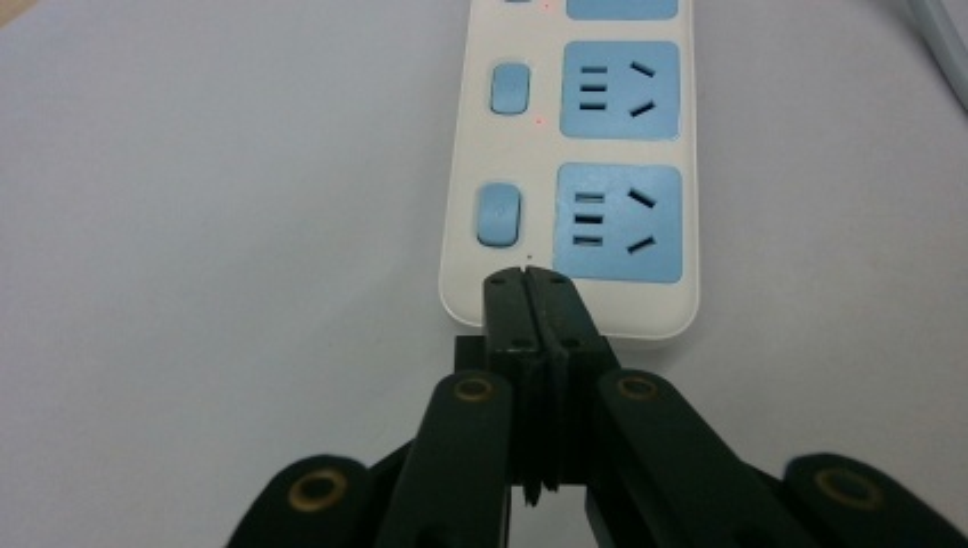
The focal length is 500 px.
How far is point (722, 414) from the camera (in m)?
0.150
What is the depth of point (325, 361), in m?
0.167
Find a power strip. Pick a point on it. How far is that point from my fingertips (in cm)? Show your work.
Where the fingertips would meet: pixel (526, 307), depth ~ 11.4 cm
Power strip: pixel (574, 195), depth ~ 14.2 cm
Ahead = object depth - fingertip depth = 14.2 - 11.4 = 2.8 cm
Right of the fingertips ~ 1.6 cm
Down from the fingertips ~ -3.0 cm
Distance = sqrt(ahead**2 + right**2 + down**2) = sqrt(2.8**2 + 1.6**2 + (-3.0)**2) = 4.4 cm
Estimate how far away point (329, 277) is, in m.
0.176
